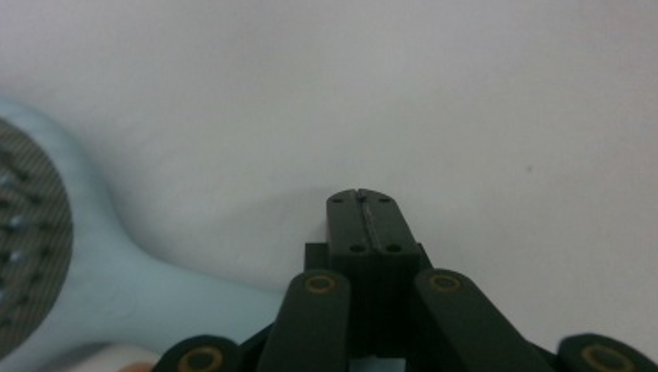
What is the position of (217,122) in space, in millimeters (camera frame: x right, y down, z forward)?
(-34, -19, 117)

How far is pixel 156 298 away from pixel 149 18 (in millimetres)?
85

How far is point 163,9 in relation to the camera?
121 mm

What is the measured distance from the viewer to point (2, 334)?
3.76 inches

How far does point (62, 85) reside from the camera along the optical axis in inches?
4.46

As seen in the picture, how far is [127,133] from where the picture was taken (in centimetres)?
11.4

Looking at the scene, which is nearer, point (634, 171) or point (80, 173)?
point (80, 173)

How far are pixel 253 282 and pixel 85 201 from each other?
5.2 cm

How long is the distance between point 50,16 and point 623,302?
0.198 meters

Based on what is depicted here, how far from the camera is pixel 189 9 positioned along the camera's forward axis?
4.81 inches

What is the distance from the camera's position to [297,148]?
4.66 inches

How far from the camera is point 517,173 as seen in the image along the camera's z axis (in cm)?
12.3

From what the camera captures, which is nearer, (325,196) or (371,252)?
(371,252)

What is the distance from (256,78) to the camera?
121 mm

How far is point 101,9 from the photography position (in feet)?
0.389

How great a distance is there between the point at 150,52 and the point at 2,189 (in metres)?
0.056

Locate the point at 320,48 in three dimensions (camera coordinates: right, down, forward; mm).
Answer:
(-3, -44, 124)

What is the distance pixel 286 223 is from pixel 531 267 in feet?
0.252

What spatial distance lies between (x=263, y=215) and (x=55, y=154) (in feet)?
0.196

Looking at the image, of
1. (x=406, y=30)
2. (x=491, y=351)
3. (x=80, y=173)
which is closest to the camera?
(x=491, y=351)

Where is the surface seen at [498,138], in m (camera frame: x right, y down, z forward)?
(0.055, -0.015, 0.124)

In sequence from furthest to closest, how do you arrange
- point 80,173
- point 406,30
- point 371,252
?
point 406,30, point 80,173, point 371,252

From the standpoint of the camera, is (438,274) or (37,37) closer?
(438,274)
